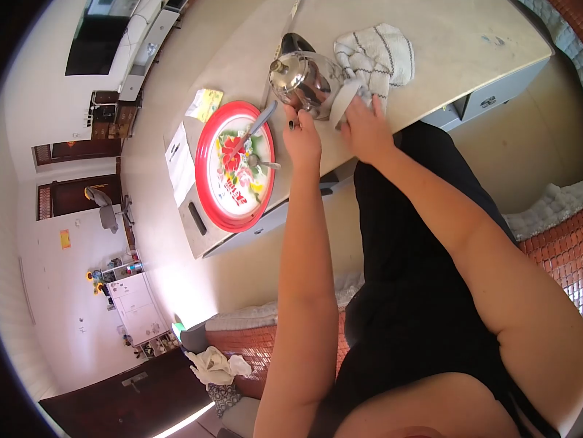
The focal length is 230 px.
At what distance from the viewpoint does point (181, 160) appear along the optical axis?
0.876m

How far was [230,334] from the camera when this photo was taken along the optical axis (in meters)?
1.033

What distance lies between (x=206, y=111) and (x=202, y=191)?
27.5 cm

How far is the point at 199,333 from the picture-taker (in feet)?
4.041

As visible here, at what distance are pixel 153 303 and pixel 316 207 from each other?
4663mm

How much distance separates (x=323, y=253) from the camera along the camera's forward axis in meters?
0.330

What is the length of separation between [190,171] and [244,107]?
1.376 ft

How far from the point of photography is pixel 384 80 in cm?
34.2

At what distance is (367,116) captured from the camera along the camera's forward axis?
364 mm

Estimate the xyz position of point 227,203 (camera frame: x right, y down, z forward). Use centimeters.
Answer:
(-21.2, -5.0, 71.8)

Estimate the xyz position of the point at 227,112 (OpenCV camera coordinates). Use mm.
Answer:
(-200, -312, 601)

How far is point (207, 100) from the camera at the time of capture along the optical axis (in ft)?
2.103

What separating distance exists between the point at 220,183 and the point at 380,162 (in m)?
0.535

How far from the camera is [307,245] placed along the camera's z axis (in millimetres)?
320

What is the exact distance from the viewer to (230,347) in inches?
41.09

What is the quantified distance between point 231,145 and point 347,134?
0.397m

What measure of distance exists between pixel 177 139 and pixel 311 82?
74.4cm

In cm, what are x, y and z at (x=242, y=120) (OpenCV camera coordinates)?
(-15.8, -29.7, 62.7)
